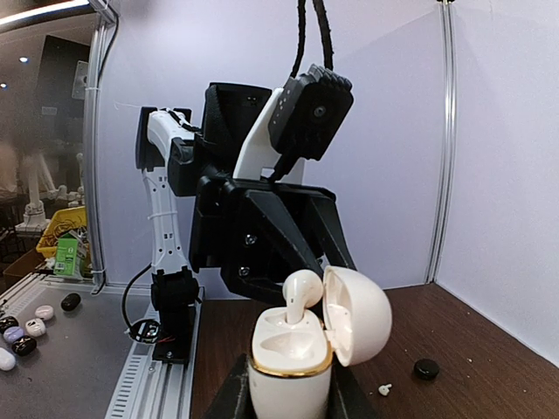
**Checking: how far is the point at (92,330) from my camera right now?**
about 0.499 m

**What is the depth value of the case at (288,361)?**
about 0.068 m

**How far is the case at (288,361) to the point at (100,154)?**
about 0.758 m

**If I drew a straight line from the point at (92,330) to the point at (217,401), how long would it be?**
about 0.621 m

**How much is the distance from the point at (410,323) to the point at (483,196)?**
about 0.401 m

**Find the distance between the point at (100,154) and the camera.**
about 0.641 m

